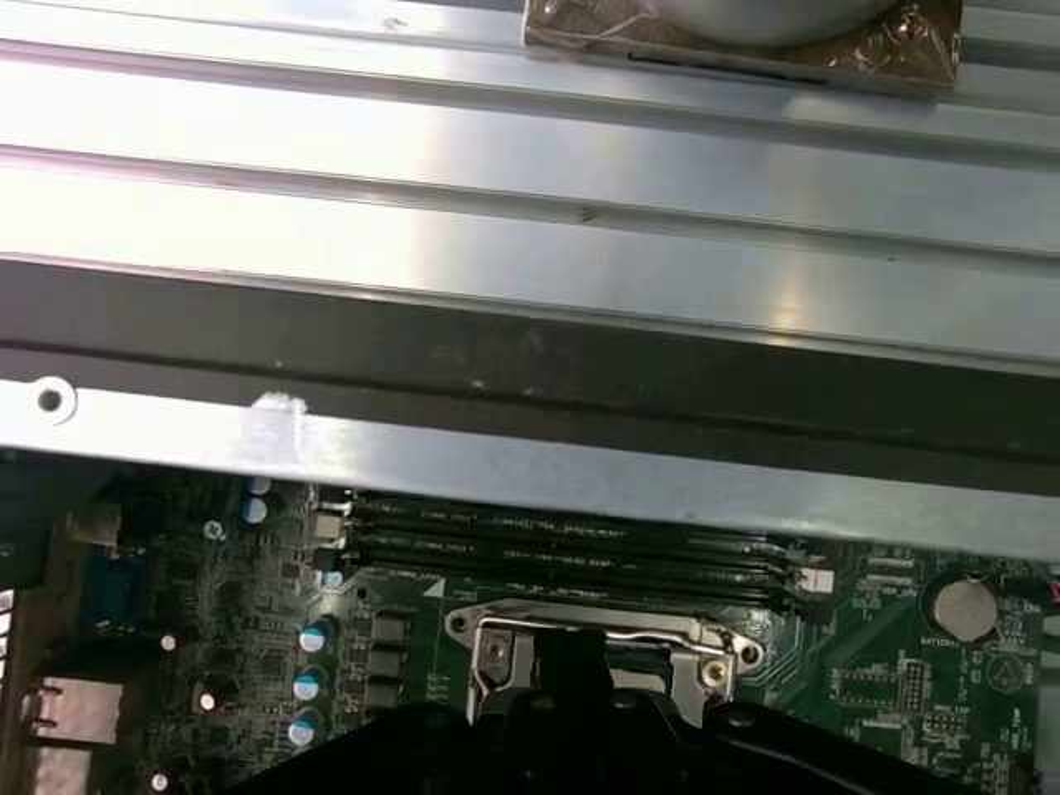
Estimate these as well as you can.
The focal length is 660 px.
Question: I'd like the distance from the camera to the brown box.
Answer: The brown box sits 23.9cm from the camera.

